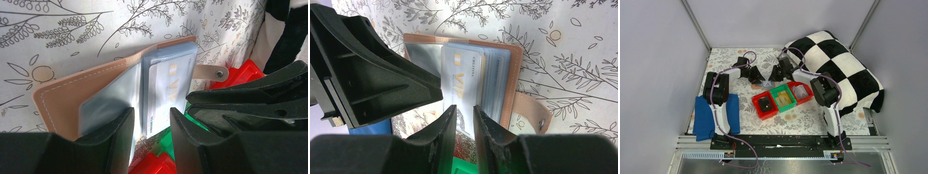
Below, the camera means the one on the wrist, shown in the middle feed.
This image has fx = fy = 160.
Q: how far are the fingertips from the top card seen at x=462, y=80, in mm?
28 mm
